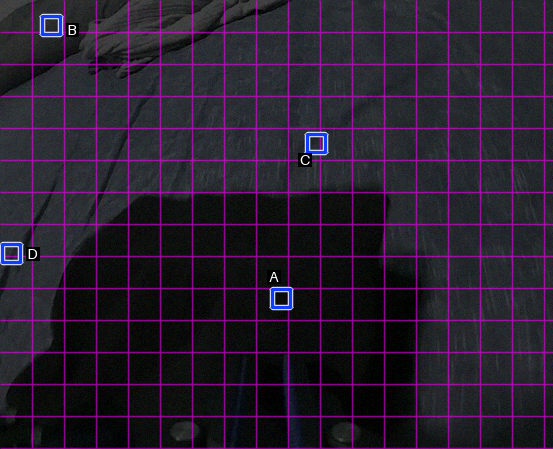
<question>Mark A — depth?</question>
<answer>Estimated at 16 cm.</answer>
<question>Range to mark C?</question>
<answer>Somewhere near 32 cm.</answer>
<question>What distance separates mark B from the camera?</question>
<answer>Maybe 74 cm.</answer>
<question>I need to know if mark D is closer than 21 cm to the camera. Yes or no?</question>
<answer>No.</answer>
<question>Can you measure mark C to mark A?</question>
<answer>Roughly 20 cm in a straight line.</answer>
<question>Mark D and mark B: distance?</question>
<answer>approx 74 cm</answer>
